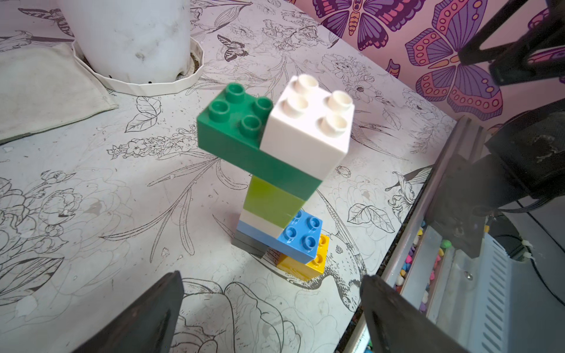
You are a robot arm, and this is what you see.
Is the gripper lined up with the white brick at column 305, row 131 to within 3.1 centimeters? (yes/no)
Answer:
No
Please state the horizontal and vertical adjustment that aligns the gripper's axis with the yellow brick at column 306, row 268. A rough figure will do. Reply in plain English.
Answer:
Aligning the claw with the yellow brick at column 306, row 268 in the gripper frame takes 3 centimeters to the right and 6 centimeters down.
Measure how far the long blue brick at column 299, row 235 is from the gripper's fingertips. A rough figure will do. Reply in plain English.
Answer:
Measured from the fingertips, the long blue brick at column 299, row 235 is 6 centimeters away.
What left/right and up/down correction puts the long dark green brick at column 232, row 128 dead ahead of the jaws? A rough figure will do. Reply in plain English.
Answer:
The alignment correction needed for the long dark green brick at column 232, row 128 in the gripper's own frame is 2 centimeters to the left and 6 centimeters up.
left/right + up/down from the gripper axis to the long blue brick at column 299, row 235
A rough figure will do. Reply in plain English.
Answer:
The alignment correction needed for the long blue brick at column 299, row 235 in the tool frame is 2 centimeters to the right and 2 centimeters down.
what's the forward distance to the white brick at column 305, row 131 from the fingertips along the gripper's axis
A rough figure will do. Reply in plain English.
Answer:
Ignoring sideways offset, the white brick at column 305, row 131 is ahead of the fingertips along the gripper's axis by 1 centimeter.
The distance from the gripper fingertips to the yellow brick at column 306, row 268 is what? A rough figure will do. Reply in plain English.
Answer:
Distance from the claw tips to the yellow brick at column 306, row 268 is estimated at 8 centimeters.
